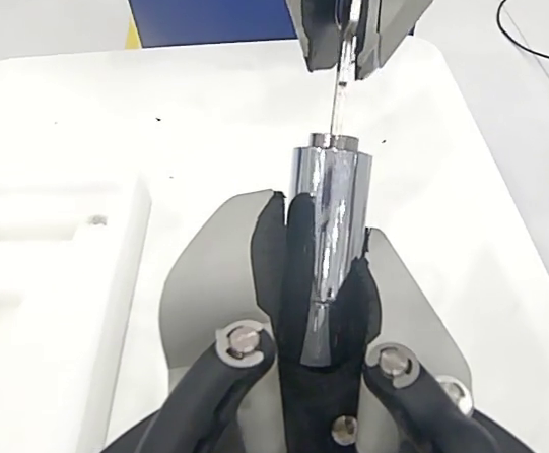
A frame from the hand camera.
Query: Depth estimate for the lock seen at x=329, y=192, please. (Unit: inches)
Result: around 4.3 inches
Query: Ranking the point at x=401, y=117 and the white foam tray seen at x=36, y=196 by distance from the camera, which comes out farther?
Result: the point at x=401, y=117
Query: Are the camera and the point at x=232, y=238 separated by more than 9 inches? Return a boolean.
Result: false
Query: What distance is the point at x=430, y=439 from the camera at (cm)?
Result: around 7.4 centimetres
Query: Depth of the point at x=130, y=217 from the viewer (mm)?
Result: around 446 millimetres
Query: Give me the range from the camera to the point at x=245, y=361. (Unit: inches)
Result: around 3.5 inches
